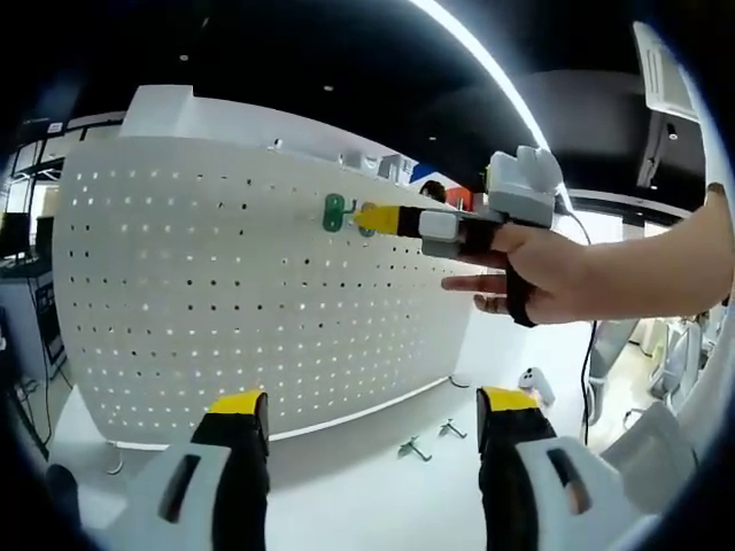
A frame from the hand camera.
1. Could you figure out which of the white pegboard at [207, 299] and pixel [278, 132] is farther away?
It's pixel [278, 132].
2. So how far is pixel [224, 125] from the white pegboard at [207, 299]?
~276.6 centimetres
3. Looking at this photo, what's the depth of pixel [462, 87]?
About 185.6 centimetres.
4. Find out if pixel [435, 349] is farther than 110 centimetres from the camera
True or false?
False.
5. Calculate the distance from pixel [330, 450] to pixel [435, 349].
About 28.5 centimetres.
